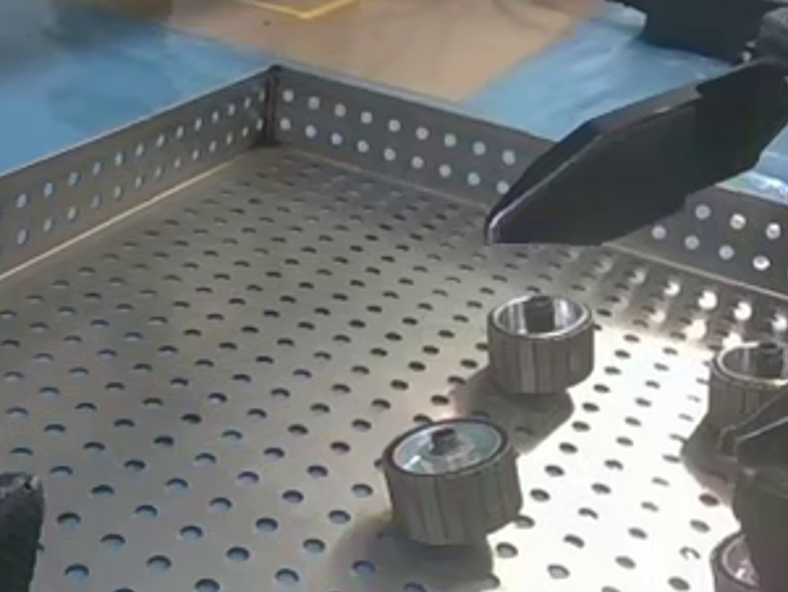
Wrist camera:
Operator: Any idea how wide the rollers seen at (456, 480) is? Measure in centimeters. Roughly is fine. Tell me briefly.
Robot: The true width of the rollers seen at (456, 480) is 3 cm.
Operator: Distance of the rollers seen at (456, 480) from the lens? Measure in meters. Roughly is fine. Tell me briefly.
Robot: In camera coordinates, the rollers seen at (456, 480) has a depth of 0.26 m.
